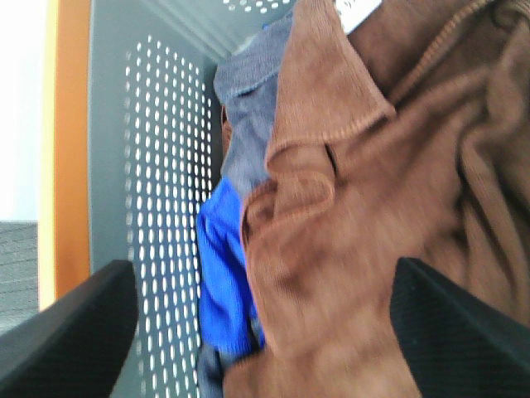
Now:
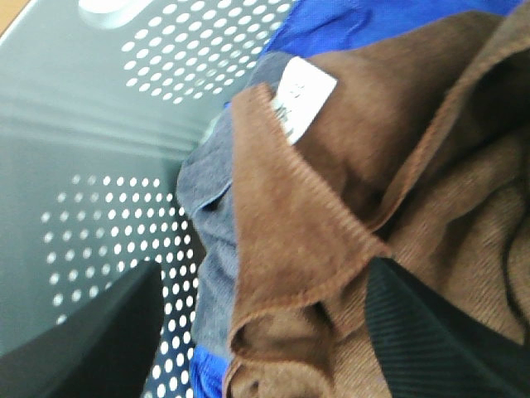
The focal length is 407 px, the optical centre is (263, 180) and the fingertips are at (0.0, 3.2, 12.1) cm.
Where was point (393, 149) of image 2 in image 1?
[403, 63]
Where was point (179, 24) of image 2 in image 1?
out of view
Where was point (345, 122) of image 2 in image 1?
[377, 36]
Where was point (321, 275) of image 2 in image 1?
[342, 124]
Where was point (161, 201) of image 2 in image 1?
[197, 86]
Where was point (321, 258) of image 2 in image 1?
[344, 115]
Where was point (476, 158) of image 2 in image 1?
[459, 74]
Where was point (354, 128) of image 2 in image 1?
[381, 41]
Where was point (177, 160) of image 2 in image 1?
[214, 61]
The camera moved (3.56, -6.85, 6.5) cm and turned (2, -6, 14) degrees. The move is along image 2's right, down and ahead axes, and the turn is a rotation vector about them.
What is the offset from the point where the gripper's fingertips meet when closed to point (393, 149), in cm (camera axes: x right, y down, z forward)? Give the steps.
Same point in image 1: (403, 63)
Lens distortion: small
Without the rotation = (403, 63) rotated by (-2, 6, -14) degrees = (418, 38)
Parallax in y = 38 − 149 = -111 px
Pixels from centre = 38 − 180 = -142 px
Depth = (focal length × move down − pixels from centre × move ahead) ÷ parallax = (407 × (-6.85) − (-142) × 6.5) ÷ (-111) = (-2787.95 − (-923)) ÷ (-111) = -1864.95 ÷ (-111) = 16.8 cm
Right of the camera = (x − centre x) × depth ÷ focal length = (393 − 263) × 16.8 ÷ 407 = 5.4 cm
Down from the camera = (y − centre y) × depth ÷ focal length = (149 − 180) × 16.8 ÷ 407 = -1.3 cm
From the fingertips = (right, down, depth) − fingertips = (5.4, -1.3, 16.8) − (0.0, 3.2, 12.1) = (5.4, -4.5, 4.7) cm
Between the fingers? no
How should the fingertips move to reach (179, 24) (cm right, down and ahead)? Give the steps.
Same point in image 1: out of view, so can't triangulate
Depth ≈ 22.2 cm
Right of the camera = (x − centre x) × depth ÷ focal length = (179 − 263) × 22.2 ÷ 407 = -4.6 cm
Down from the camera = (y − centre y) × depth ÷ focal length = (24 − 180) × 22.2 ÷ 407 = -8.5 cm
From the fingertips = (right, down, depth) − fingertips = (-4.6, -8.5, 22.2) − (0.0, 3.2, 12.1) = (-4.6, -11.7, 10.1) cm
Between the fingers? no
